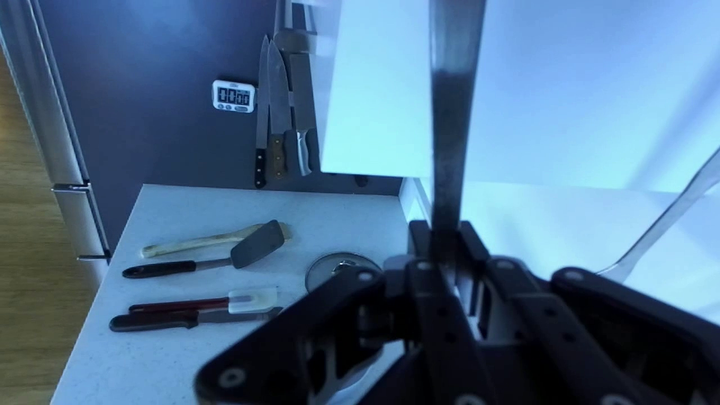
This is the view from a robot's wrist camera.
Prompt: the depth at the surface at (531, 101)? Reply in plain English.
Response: The surface at (531, 101) lies at roughly 264 mm from the camera.

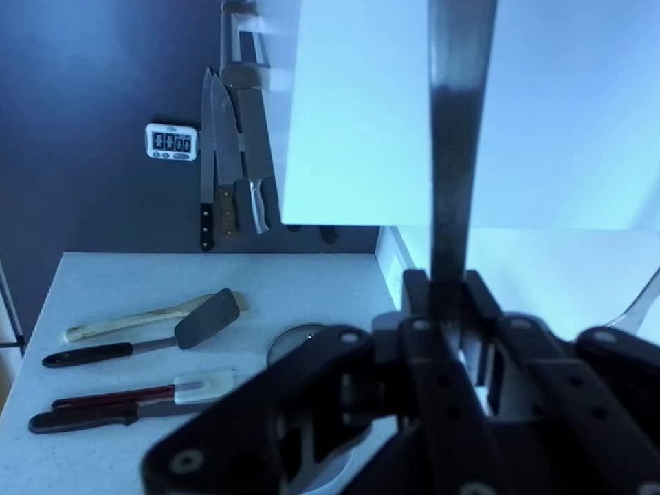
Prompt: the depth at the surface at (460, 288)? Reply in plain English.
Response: The surface at (460, 288) lies at roughly 150 mm from the camera.

